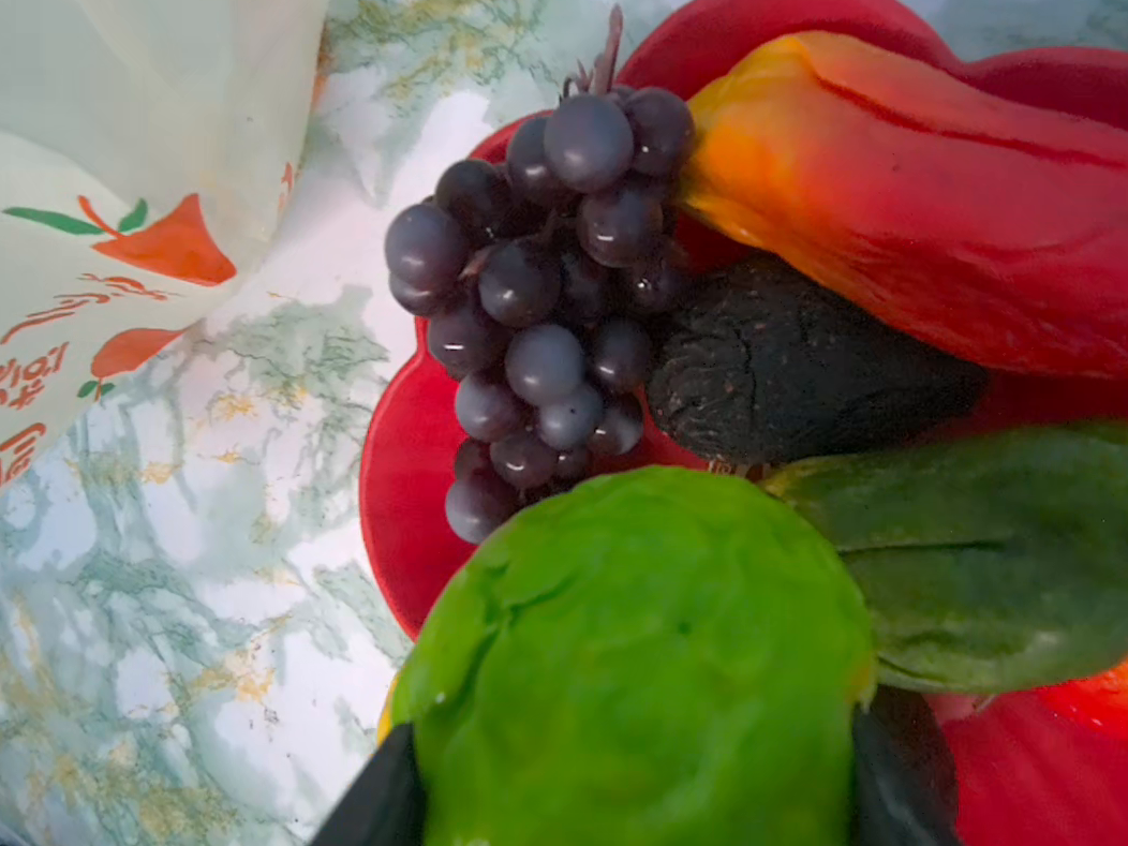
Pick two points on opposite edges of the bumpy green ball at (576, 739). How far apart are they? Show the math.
Actual size ≈ 5.1 cm
Edges: (416, 739), (849, 739)
Size in the image = 849 − 416 = 433 px
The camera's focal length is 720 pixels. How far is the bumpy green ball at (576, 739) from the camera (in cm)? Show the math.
Distance = focal length × actual size / size in the image = 720 × 5.1 / 433 = 8.5 cm
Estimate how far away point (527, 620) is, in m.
0.086
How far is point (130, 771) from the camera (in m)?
0.382
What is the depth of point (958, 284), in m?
0.128
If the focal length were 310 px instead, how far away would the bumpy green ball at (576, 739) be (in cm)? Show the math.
Distance = focal length × actual size / size in the image = 310 × 5.1 / 433 = 3.7 cm
